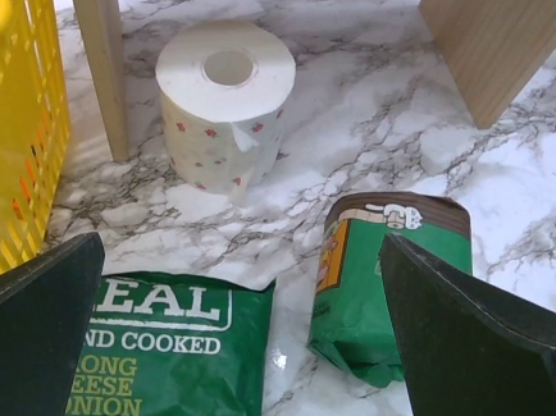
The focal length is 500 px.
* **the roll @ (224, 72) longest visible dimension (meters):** 0.150
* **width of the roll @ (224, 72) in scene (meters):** 0.099
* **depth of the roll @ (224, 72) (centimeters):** 40.9
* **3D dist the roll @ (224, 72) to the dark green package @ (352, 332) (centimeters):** 22.4
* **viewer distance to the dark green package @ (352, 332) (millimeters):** 322
